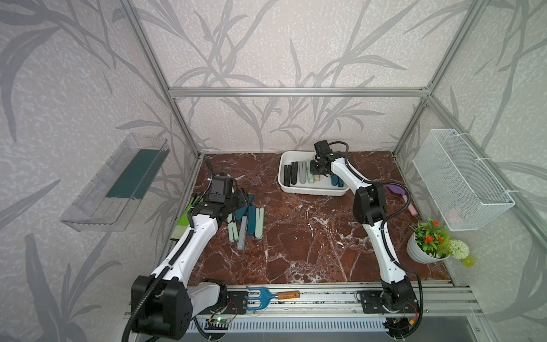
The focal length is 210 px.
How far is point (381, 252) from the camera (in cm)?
67.0
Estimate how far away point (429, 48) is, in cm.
84.1
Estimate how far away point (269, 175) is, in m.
1.134
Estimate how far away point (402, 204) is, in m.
1.014
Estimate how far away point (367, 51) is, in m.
0.853
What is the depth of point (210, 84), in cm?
95.1
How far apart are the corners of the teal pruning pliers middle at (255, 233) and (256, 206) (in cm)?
12.8
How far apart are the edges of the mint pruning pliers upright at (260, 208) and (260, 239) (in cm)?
13.8
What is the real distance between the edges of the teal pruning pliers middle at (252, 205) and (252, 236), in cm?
14.2
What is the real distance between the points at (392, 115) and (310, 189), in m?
0.583
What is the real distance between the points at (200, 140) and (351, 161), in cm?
87.3
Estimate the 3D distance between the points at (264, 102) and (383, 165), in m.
0.733
